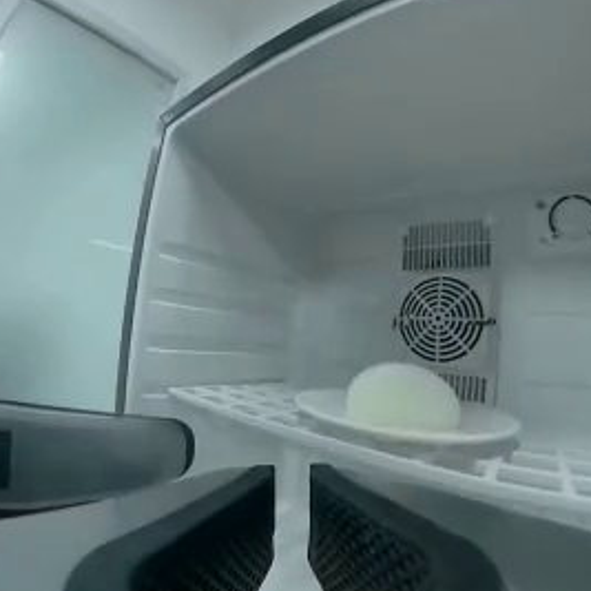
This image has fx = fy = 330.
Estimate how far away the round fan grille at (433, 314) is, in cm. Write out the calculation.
True span ≈ 7.9 cm
Opposite edges: (408, 297), (478, 344)
Span in pixels = √((478 − 408)² + (344 − 297)²) = 84 px
Depth = focal length × true span / span in pixels = 330 × 7.9 / 84 = 31.0 cm
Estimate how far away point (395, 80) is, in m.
0.19
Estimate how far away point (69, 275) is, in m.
1.23
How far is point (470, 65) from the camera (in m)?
0.16
